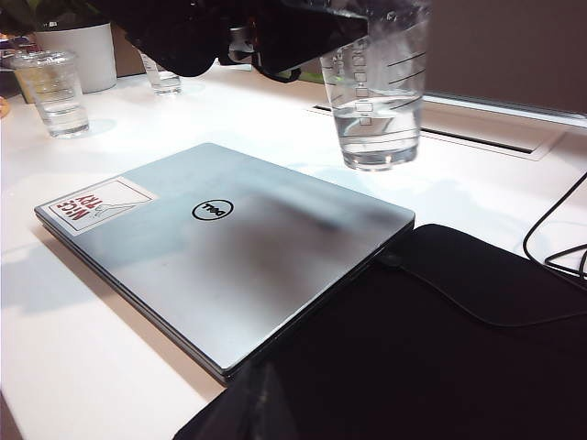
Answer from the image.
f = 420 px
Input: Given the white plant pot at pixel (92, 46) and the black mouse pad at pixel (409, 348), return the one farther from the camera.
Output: The white plant pot
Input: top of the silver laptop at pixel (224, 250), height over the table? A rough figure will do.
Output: 2 cm
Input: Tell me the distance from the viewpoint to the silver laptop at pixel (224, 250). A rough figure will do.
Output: 35 cm
